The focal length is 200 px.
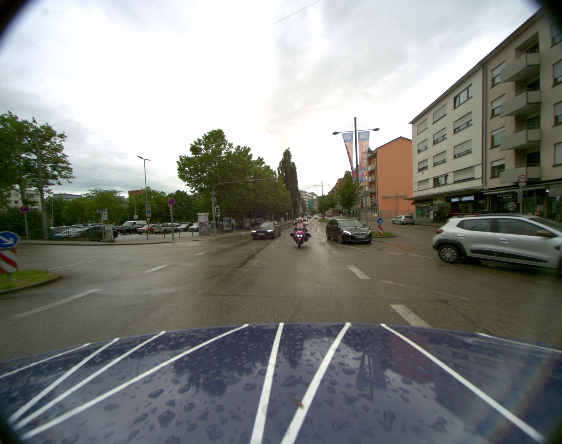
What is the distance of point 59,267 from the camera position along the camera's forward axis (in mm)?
7957

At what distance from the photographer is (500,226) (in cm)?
523

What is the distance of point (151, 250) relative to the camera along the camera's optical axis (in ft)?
40.5

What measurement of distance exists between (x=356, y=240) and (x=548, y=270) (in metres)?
6.64

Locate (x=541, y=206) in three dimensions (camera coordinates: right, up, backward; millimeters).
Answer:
(20869, 1427, -15848)

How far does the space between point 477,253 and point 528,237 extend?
1.02 meters

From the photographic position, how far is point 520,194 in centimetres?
1701

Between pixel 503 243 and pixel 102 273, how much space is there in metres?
12.2

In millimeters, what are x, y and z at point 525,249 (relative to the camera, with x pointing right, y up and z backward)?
(5851, -603, -4743)

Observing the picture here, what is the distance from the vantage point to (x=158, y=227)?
104 ft

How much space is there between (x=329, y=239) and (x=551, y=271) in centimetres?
1011

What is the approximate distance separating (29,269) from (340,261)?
32.6 ft

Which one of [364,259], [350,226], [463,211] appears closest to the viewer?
[364,259]

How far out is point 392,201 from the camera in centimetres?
4851

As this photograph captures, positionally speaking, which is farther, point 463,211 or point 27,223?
point 463,211

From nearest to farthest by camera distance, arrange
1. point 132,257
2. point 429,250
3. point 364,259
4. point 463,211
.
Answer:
point 429,250 → point 364,259 → point 132,257 → point 463,211

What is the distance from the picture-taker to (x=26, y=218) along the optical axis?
58.8 feet

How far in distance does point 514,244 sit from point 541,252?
1.43ft

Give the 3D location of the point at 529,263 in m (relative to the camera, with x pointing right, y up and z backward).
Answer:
(5.87, -0.93, -4.69)

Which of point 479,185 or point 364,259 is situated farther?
point 479,185

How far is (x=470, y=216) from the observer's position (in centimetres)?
2239

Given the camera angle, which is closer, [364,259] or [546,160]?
[364,259]

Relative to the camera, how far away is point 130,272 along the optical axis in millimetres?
6999
